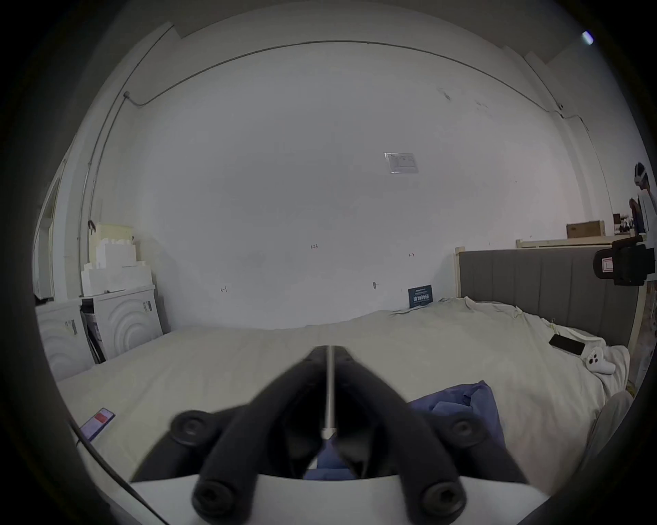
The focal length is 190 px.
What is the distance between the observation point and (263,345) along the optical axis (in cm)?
83.2

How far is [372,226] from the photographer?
1175mm

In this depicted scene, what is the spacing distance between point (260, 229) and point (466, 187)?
1543 millimetres

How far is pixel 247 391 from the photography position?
0.472m

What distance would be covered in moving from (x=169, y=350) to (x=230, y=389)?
1.825 feet

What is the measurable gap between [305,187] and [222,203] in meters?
0.573

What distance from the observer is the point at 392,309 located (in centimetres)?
118.4

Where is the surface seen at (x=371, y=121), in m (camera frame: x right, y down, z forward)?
(0.312, -1.042, 1.151)

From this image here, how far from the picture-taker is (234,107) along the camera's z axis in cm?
112.0

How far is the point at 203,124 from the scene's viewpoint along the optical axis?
111.9cm

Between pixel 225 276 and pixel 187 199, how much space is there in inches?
26.50

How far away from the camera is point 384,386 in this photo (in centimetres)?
6.8

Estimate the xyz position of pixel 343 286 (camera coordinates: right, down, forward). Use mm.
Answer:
(85, 143, 1176)

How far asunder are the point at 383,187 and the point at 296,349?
1.071m

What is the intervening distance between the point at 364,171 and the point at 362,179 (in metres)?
0.064

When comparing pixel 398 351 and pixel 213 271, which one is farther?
pixel 213 271

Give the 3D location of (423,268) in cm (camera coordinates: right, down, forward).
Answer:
(62.1, 3.5, 118.6)

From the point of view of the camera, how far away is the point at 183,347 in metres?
0.763

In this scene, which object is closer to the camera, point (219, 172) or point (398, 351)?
point (398, 351)

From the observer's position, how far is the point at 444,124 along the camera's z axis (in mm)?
1161
